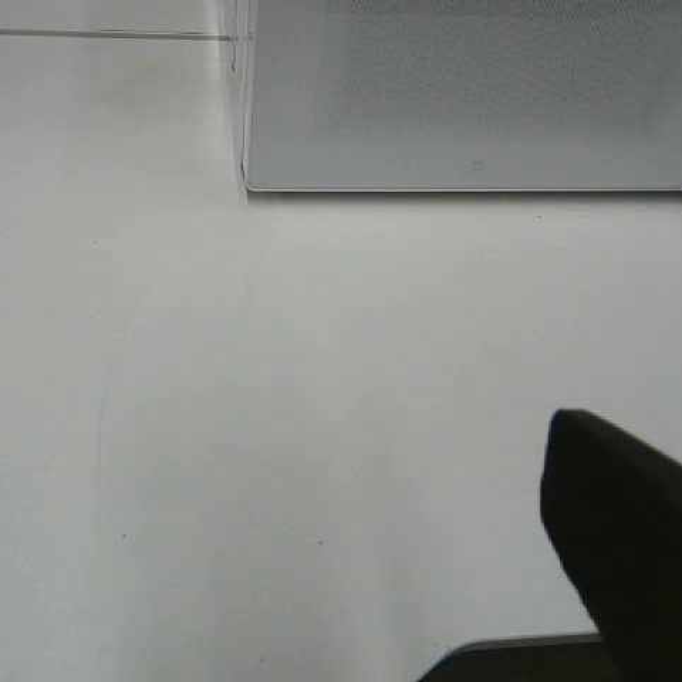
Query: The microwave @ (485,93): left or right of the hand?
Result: right
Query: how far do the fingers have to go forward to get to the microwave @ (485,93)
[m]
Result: 0.409 m
